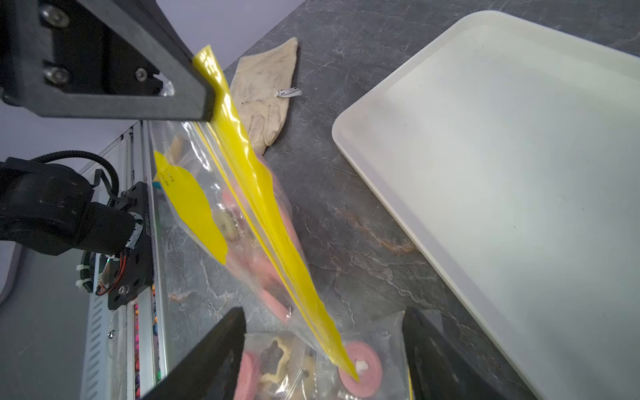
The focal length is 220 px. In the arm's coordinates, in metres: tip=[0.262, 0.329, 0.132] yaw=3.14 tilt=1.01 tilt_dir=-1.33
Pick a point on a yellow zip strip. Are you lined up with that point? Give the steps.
Yellow zip strip: at (262, 207)
Going straight down, the gripper lands at: (372, 325)
Offset right in the image: about -0.015 m
Offset up in the image: about 0.039 m
Image right, in the arm's axes = (cos(yaw), sin(yaw)) = (cos(3.14), sin(3.14)) = (-1.000, 0.002)
Image up, in the arm's axes = (-sin(yaw), cos(yaw)) = (-0.002, -1.000)
Move = offset right * image right + offset up * image up = -0.015 * (-1.000, 0.002) + 0.039 * (-0.002, -1.000) = (0.015, -0.039) m
Target = tip + move = (0.262, 0.329) + (0.015, -0.039) = (0.277, 0.290) m
Distance to move = sqrt(0.015^2 + (-0.039)^2) = 0.042 m
Lined up (within 0.02 m)? 0.042 >= 0.02, so no
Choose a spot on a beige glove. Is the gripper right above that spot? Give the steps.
Beige glove: at (267, 90)
Going straight down, the gripper lands at: (372, 325)
Offset right in the image: about -0.139 m
Offset up in the image: about 0.324 m
Image right, in the arm's axes = (cos(yaw), sin(yaw)) = (cos(3.14), sin(3.14)) = (-1.000, 0.002)
Image up, in the arm's axes = (-sin(yaw), cos(yaw)) = (-0.002, -1.000)
Move = offset right * image right + offset up * image up = -0.139 * (-1.000, 0.002) + 0.324 * (-0.002, -1.000) = (0.138, -0.324) m
Target = tip + move = (0.262, 0.329) + (0.138, -0.324) = (0.400, 0.005) m
Distance to move = sqrt(0.138^2 + (-0.324)^2) = 0.352 m
Lined up (within 0.02 m)? 0.352 >= 0.02, so no
